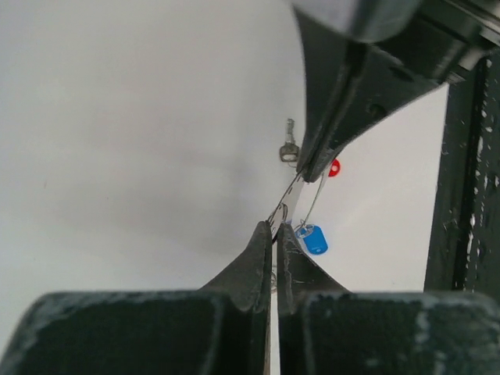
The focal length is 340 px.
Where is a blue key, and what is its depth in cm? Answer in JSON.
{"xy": [310, 233], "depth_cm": 37.7}
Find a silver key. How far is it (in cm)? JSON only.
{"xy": [290, 150], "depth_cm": 39.5}
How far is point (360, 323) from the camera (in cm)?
3.2
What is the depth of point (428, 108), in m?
0.364
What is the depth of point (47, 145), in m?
0.493
